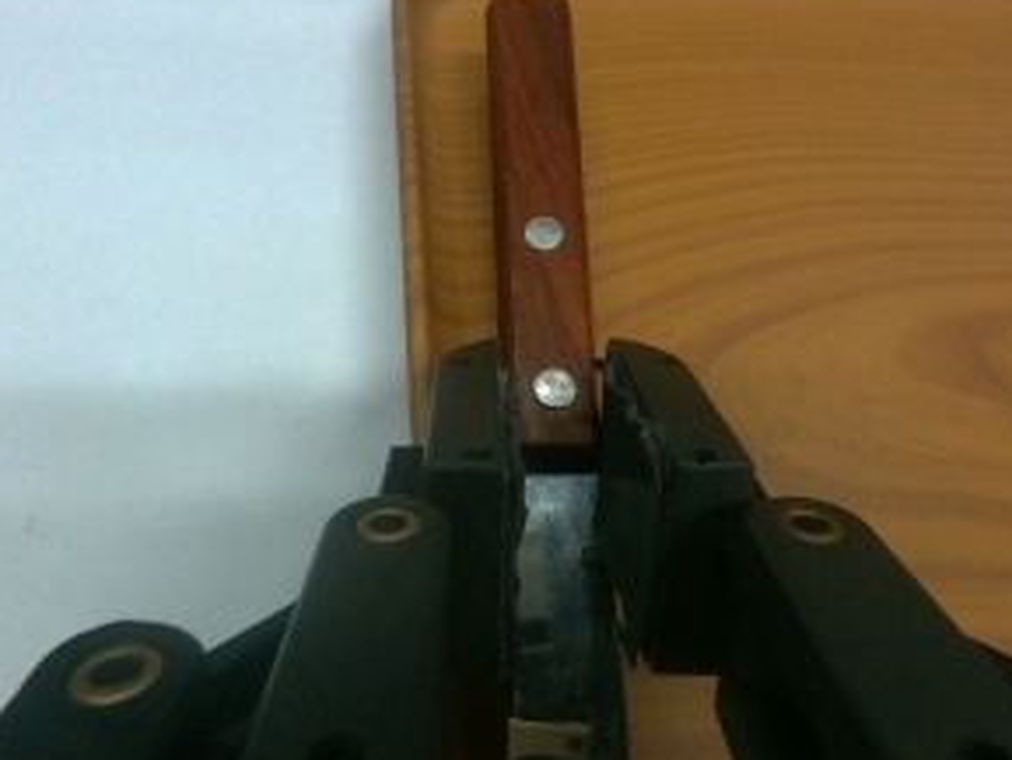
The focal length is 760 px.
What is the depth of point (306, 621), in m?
0.059
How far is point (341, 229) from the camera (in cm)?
14.4
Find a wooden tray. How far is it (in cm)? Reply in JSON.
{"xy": [901, 148], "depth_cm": 16.4}
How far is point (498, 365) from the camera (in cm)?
9.6
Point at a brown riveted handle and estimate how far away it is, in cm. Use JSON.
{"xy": [530, 61], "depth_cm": 12.2}
